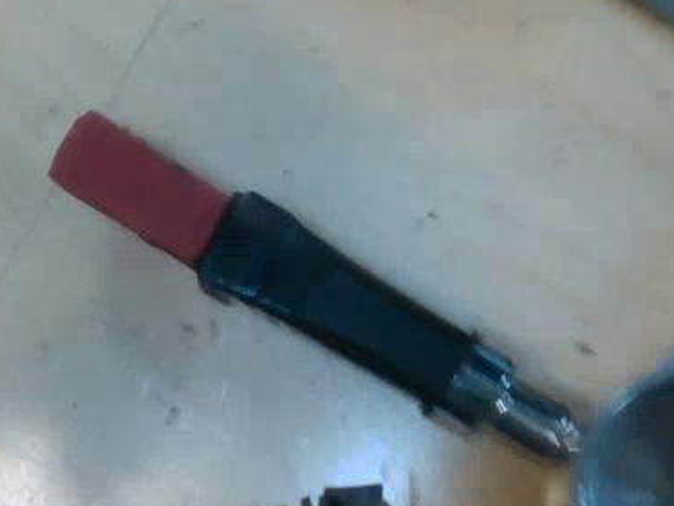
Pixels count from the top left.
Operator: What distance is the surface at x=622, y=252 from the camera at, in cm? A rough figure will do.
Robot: 28 cm
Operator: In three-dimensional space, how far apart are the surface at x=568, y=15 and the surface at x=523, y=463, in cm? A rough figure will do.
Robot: 12 cm
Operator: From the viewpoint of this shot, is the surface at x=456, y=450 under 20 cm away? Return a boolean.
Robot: false
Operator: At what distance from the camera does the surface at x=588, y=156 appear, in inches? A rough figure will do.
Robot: 11 in
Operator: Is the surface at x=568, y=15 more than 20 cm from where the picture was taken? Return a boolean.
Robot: true
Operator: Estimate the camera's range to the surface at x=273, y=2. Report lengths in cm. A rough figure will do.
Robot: 31 cm
